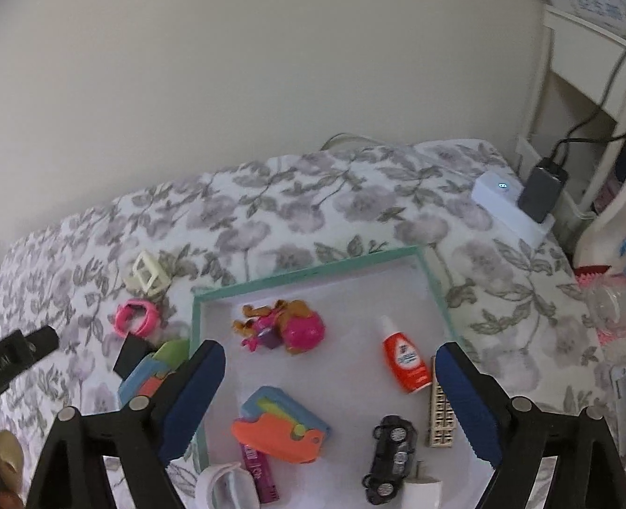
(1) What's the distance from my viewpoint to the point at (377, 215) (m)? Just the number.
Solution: 0.338
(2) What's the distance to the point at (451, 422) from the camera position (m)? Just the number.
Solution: 0.181
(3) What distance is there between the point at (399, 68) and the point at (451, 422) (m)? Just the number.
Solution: 0.443
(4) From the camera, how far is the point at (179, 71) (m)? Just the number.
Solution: 0.333
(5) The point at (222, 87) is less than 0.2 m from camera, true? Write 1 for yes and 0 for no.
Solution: 0
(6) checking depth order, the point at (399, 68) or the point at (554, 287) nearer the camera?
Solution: point at (554, 287)
